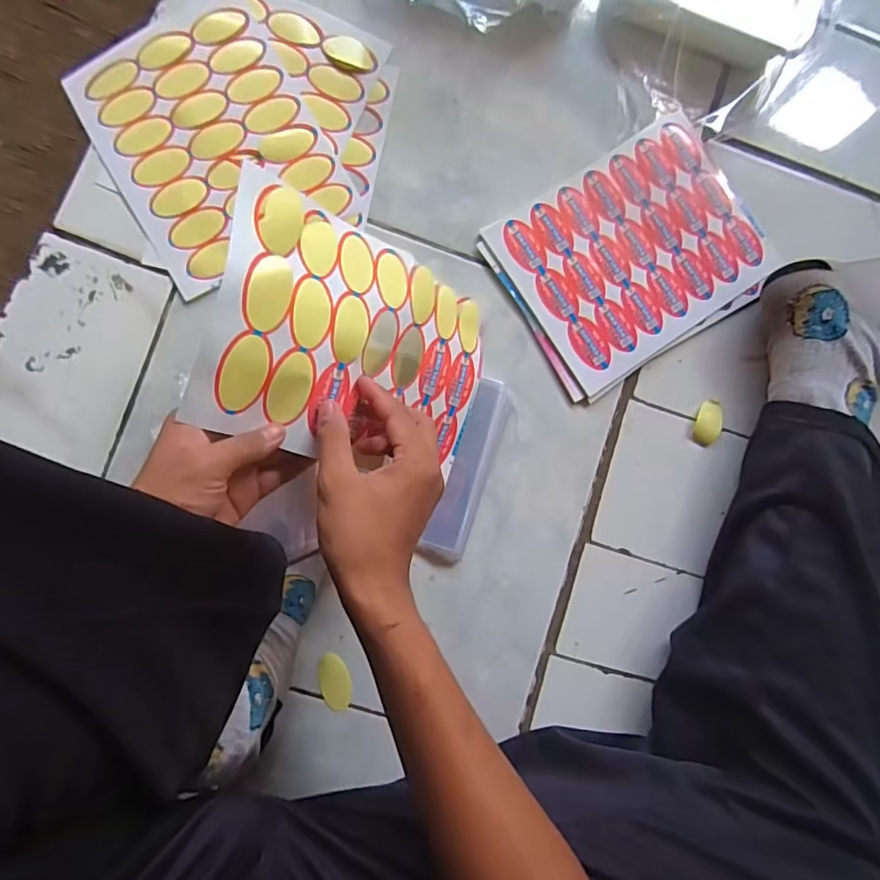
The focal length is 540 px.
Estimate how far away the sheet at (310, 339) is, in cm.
39.0
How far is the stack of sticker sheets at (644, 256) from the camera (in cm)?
49.7
